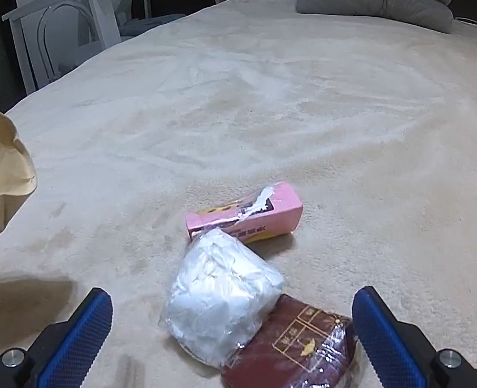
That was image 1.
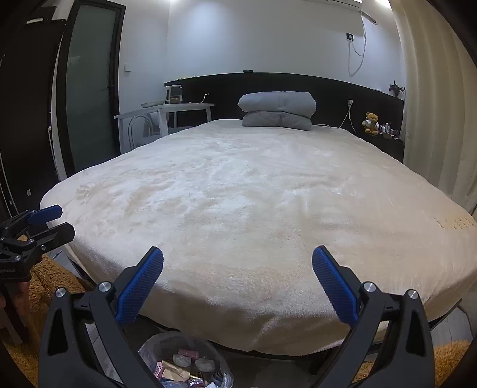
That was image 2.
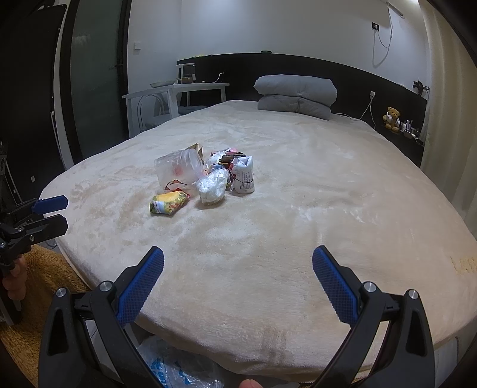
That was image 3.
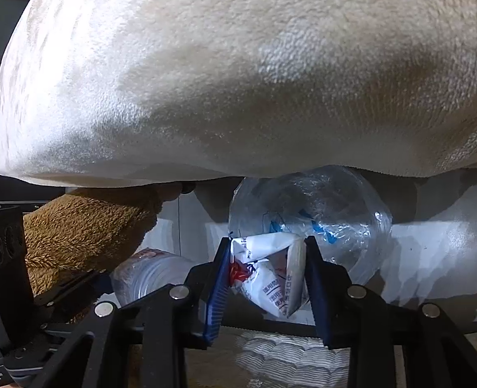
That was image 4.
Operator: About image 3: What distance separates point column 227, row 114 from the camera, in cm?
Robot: 106.9 cm
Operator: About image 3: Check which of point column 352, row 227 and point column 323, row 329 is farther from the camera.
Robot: point column 352, row 227
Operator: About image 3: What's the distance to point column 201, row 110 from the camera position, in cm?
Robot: 124.6 cm
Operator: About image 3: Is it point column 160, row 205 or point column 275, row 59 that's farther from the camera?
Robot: point column 275, row 59
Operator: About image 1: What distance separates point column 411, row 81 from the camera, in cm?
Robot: 39.6 cm
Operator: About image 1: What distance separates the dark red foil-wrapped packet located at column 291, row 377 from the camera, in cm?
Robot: 11.3 cm
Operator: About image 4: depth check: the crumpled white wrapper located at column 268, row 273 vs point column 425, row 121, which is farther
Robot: the crumpled white wrapper located at column 268, row 273
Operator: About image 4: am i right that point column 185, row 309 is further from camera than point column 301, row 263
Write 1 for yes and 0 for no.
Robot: 0
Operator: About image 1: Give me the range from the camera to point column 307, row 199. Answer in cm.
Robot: 21.3 cm
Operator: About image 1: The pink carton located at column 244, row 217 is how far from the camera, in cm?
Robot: 16.1 cm
